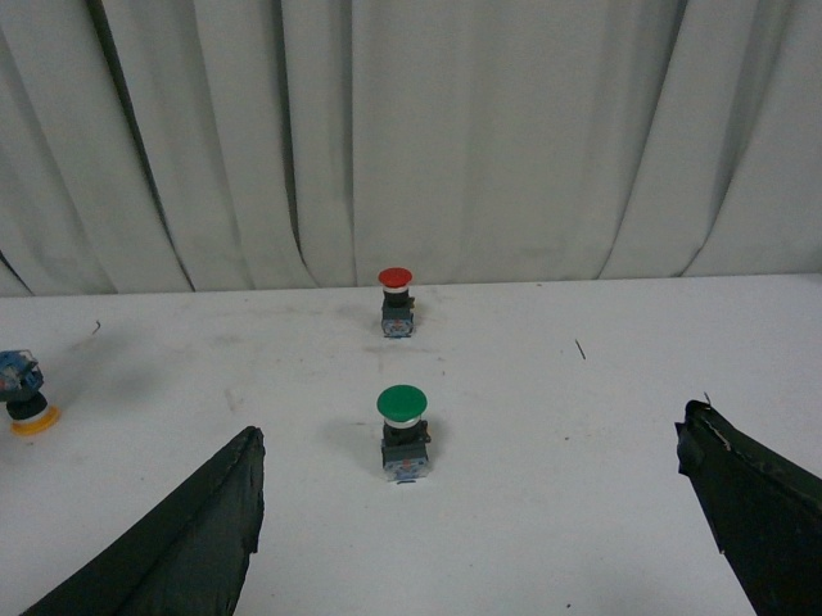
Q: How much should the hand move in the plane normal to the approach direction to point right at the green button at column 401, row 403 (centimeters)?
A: Left: 1.7 centimeters, then down: 18.6 centimeters
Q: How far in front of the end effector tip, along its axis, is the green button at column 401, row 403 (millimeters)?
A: 230 millimeters
